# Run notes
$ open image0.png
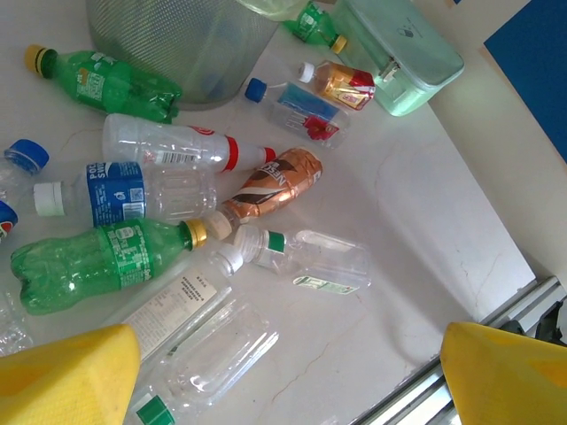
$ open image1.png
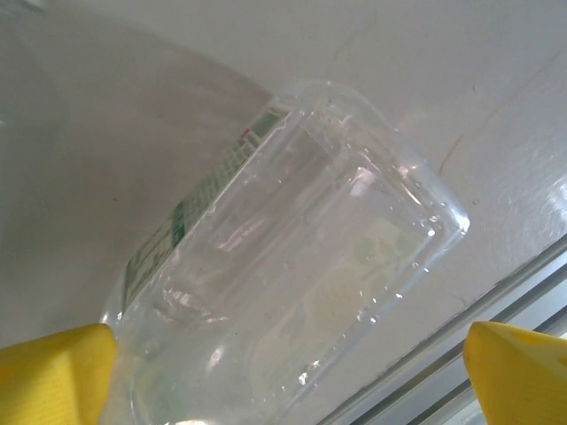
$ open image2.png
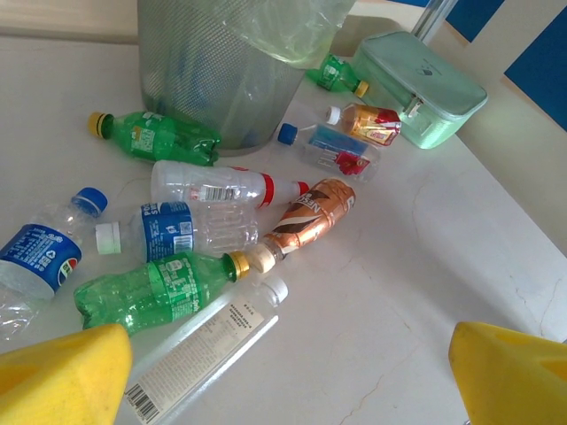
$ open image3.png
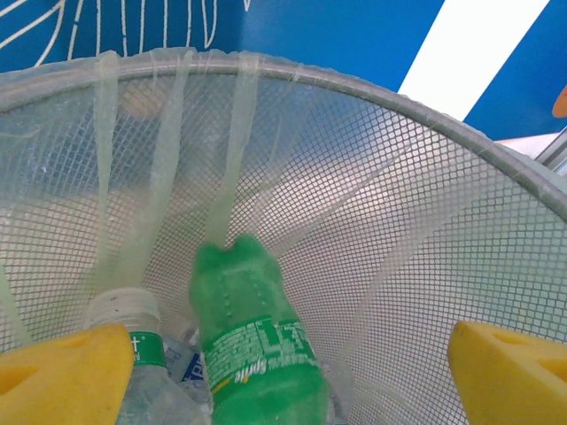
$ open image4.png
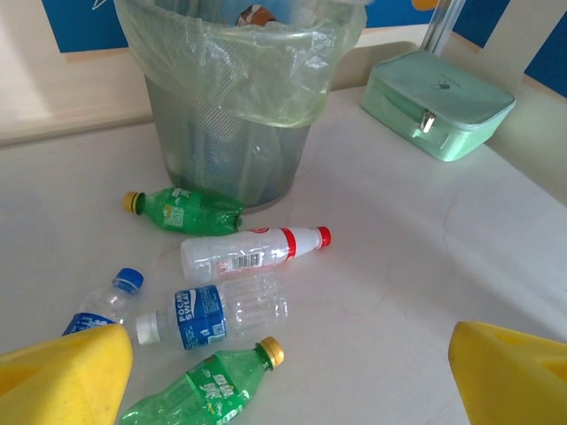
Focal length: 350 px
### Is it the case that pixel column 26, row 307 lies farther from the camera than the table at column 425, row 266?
No

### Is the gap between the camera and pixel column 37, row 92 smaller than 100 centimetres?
Yes

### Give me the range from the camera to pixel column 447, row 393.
Approximately 39.6 centimetres

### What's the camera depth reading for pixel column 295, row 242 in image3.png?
Approximately 23.3 centimetres

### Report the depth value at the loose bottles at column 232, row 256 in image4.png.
Approximately 42.1 centimetres

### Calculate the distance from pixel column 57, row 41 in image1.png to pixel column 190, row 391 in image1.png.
Approximately 14.2 centimetres

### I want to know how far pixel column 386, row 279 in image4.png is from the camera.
Approximately 48.8 centimetres

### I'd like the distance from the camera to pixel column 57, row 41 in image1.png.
Approximately 10.0 centimetres

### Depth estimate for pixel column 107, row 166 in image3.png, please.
Approximately 14.8 centimetres

